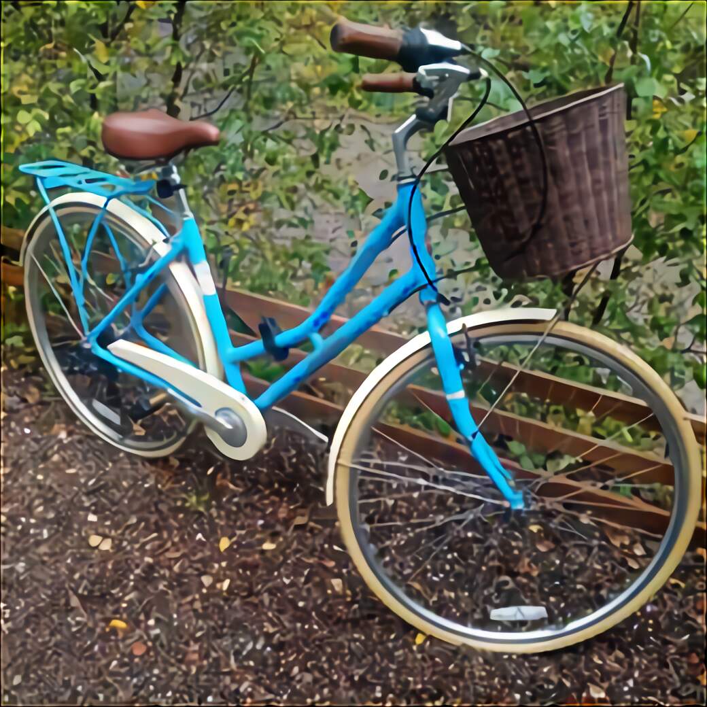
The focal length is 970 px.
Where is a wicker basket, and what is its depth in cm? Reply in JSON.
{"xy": [570, 183], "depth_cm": 161.7}
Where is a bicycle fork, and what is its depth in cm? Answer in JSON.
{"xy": [464, 406], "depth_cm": 180.7}
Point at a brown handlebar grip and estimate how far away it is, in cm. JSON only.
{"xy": [366, 39], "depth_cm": 162.6}
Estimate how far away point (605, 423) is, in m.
1.98
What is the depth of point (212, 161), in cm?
195.4
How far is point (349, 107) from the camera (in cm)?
189.3
